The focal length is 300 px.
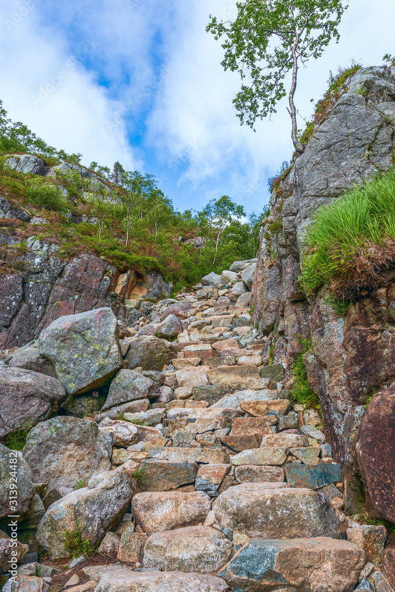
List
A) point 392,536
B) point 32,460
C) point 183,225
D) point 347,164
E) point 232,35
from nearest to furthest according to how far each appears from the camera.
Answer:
point 392,536 → point 32,460 → point 347,164 → point 232,35 → point 183,225

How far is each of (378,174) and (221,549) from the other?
733cm

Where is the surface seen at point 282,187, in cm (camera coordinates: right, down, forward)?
(314, -401, 1120)

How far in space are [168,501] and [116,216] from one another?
81.4 ft

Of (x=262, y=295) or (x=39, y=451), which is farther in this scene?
(x=262, y=295)

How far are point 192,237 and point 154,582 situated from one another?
3153 cm

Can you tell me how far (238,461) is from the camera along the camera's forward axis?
496 centimetres

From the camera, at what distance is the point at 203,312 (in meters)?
15.7

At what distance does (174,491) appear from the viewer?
448 centimetres

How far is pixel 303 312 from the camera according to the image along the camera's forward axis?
7.25 metres

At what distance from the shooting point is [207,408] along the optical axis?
6.72m

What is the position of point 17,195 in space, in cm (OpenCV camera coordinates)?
(-1295, -726, 2172)

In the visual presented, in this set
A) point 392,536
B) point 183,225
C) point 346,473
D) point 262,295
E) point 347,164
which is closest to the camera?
point 392,536

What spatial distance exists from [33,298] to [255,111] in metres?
15.2

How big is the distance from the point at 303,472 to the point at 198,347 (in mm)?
6167

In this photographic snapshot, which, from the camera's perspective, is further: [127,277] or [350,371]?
[127,277]

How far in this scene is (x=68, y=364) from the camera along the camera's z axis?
24.2 feet

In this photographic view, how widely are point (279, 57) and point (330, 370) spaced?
1712 cm

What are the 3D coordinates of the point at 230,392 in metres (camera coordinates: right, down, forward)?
(0.81, 2.41, 7.53)

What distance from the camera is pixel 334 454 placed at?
185 inches

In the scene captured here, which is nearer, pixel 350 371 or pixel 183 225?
pixel 350 371

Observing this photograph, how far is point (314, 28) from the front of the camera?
14641mm

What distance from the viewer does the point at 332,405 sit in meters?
4.89
